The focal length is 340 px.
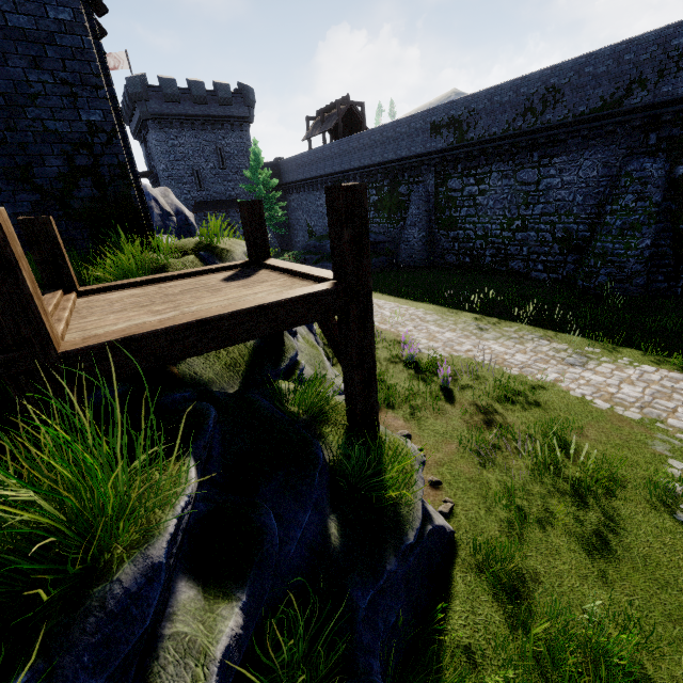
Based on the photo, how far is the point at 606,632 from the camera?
366 centimetres

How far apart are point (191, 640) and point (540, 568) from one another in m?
4.71

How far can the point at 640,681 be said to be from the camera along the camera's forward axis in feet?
11.3

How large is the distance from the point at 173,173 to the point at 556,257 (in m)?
35.0

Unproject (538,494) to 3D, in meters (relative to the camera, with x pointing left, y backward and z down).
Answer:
(-3.34, -5.79, 2.59)

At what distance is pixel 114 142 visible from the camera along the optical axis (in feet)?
22.1

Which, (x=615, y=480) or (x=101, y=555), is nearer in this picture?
(x=101, y=555)

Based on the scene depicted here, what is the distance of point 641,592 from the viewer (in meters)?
4.30

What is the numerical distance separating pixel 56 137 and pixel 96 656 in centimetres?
810

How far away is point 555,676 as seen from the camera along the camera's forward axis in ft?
12.0

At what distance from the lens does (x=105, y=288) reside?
510 centimetres

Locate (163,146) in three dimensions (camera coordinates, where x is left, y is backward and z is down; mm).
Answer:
(17398, -33438, -19070)

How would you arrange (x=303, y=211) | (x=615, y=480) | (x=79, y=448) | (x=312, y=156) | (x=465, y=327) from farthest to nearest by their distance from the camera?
1. (x=303, y=211)
2. (x=312, y=156)
3. (x=465, y=327)
4. (x=615, y=480)
5. (x=79, y=448)

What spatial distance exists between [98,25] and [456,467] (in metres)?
13.5

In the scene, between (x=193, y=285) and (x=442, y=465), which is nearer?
(x=193, y=285)

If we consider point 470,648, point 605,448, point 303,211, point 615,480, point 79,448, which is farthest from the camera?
point 303,211

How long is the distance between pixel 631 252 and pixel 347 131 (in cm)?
2969

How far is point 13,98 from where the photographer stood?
19.2ft

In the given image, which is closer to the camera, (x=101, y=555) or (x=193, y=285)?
(x=101, y=555)

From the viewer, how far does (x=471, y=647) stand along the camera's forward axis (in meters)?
3.89

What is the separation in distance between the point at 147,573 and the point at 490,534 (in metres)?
5.01

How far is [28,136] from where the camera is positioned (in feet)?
19.9

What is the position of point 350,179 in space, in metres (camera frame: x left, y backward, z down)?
(-0.85, -32.03, -15.16)
